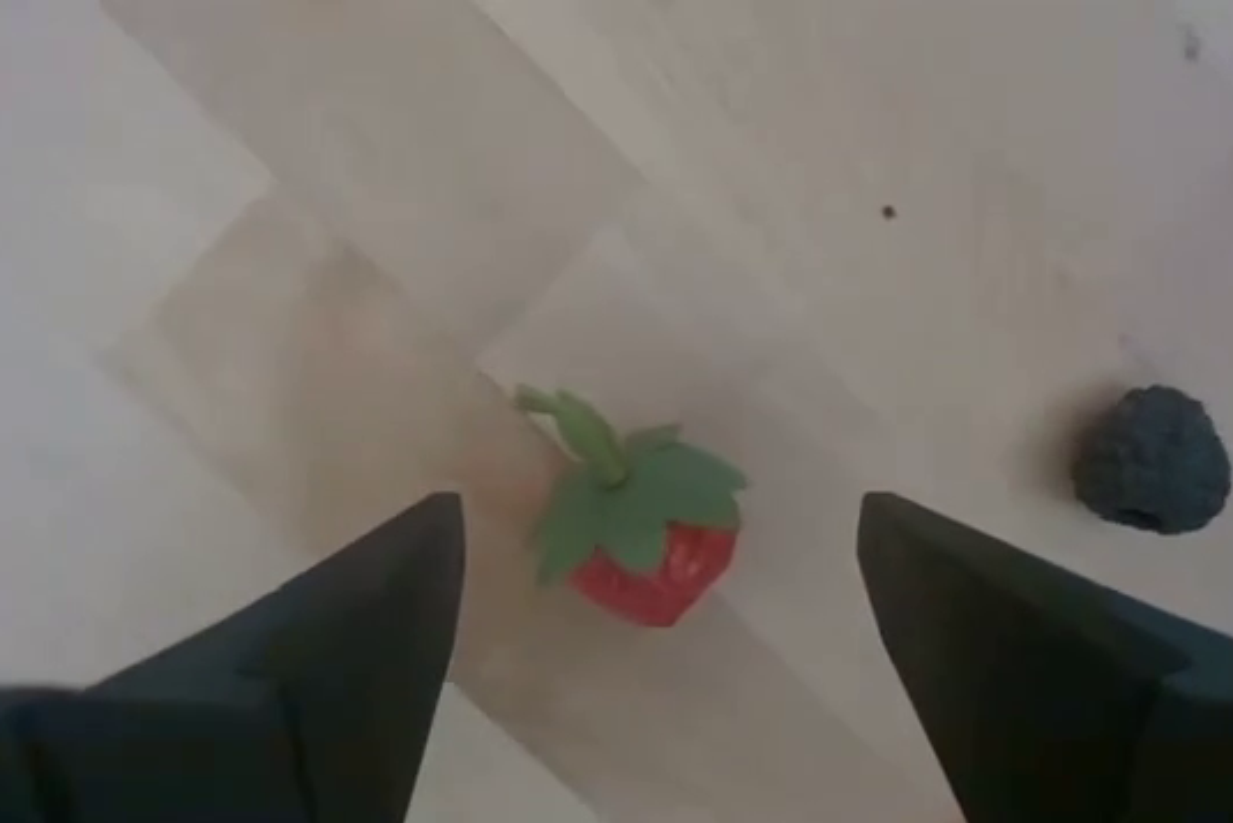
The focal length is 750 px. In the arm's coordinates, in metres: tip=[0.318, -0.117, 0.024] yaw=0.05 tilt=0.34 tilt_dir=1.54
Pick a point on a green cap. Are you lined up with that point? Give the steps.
Green cap: pixel (646, 542)
Where the gripper would land: (667, 538)
Offset right in the picture ~ -0.004 m
Offset up in the picture ~ -0.001 m
Picture right, in the arm's axes = (cos(yaw), sin(yaw)) = (cos(0.05), sin(0.05)) = (0.999, 0.050)
Picture up, in the arm's axes = (-sin(yaw), cos(yaw)) = (-0.050, 0.999)
Move = offset right * picture right + offset up * picture up = -0.004 * (0.999, 0.050) + (-0.001) * (-0.050, 0.999) = (-0.004, -0.001) m
Goal = tip + move = (0.318, -0.117) + (-0.004, -0.001) = (0.314, -0.118) m
Distance to move = sqrt((-0.004)**2 + (-0.001)**2) = 0.004 m
Lined up (within 0.02 m)? 0.004 < 0.02, so yes
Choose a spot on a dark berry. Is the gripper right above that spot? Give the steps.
Dark berry: pixel (1155, 457)
Where the gripper would land: (667, 538)
Offset right in the picture ~ 0.095 m
Offset up in the picture ~ 0.010 m
Picture right, in the arm's axes = (cos(yaw), sin(yaw)) = (cos(0.05), sin(0.05)) = (0.999, 0.050)
Picture up, in the arm's axes = (-sin(yaw), cos(yaw)) = (-0.050, 0.999)
Move = offset right * picture right + offset up * picture up = 0.095 * (0.999, 0.050) + 0.010 * (-0.050, 0.999) = (0.094, 0.015) m
Goal = tip + move = (0.318, -0.117) + (0.094, 0.015) = (0.412, -0.102) m
Distance to move = sqrt(0.094**2 + 0.015**2) = 0.095 m
Lined up (within 0.02 m)? 0.095 >= 0.02, so no
